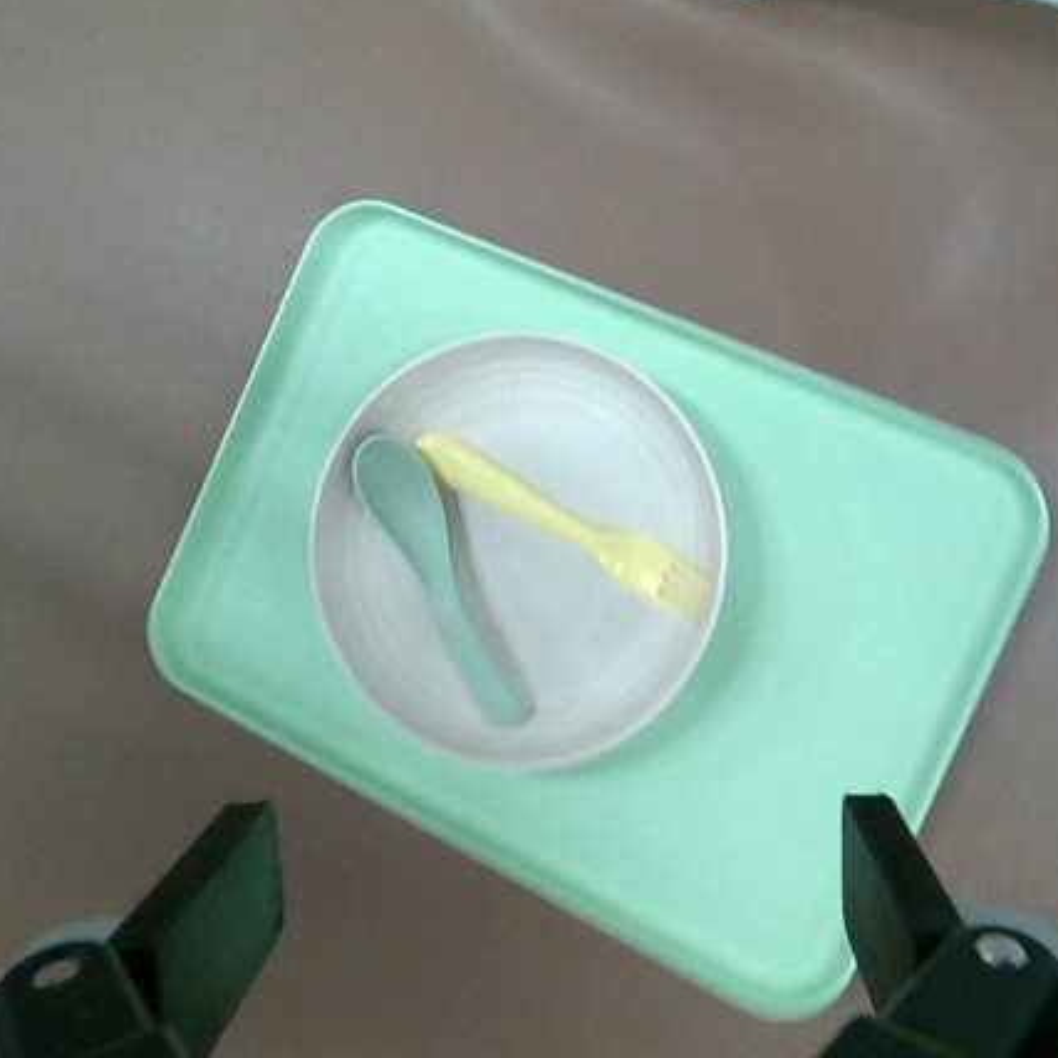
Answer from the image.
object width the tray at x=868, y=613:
37.7 cm
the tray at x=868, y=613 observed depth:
42.2 cm
